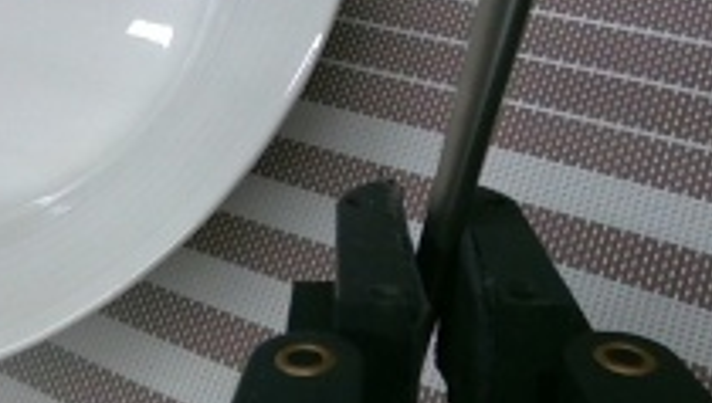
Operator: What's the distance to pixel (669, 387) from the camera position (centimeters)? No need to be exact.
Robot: Approx. 7 cm
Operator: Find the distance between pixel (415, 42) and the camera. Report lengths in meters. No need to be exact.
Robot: Approx. 0.19 m
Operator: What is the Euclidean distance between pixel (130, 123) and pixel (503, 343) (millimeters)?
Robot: Approx. 139 mm
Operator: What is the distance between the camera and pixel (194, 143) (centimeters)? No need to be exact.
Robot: Approx. 15 cm
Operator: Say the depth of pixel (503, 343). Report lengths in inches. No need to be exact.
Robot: Approx. 3 in
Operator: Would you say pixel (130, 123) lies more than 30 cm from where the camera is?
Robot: No
